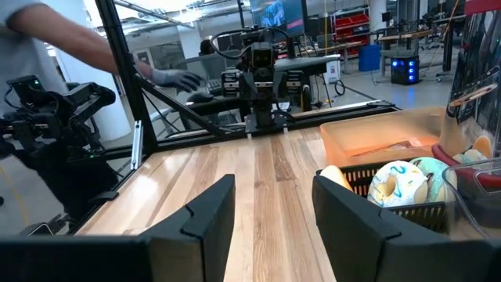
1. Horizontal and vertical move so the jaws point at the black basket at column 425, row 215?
right 18.3 cm, down 11.8 cm
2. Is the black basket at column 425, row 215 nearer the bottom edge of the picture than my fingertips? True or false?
true
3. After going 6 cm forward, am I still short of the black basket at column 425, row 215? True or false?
true
